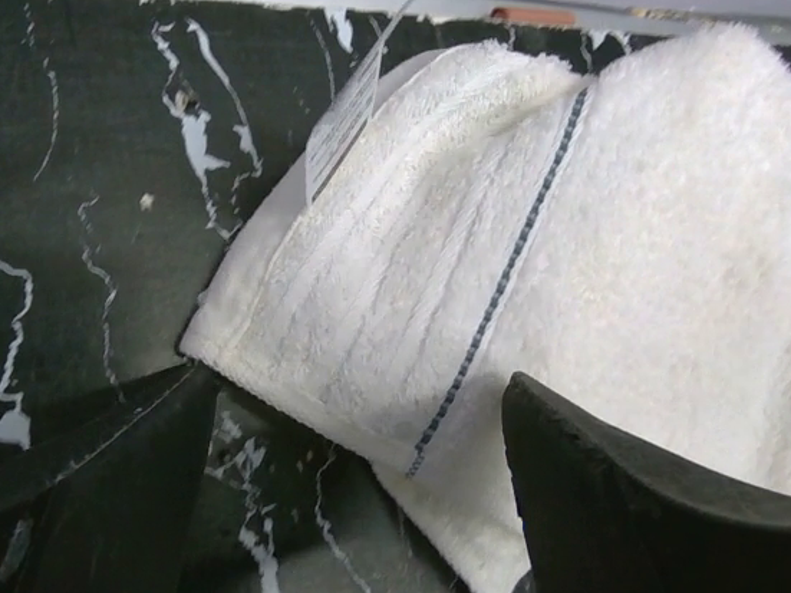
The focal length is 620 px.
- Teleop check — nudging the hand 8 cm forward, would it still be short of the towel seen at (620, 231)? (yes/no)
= no
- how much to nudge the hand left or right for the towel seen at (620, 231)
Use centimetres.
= 6.8 to the right
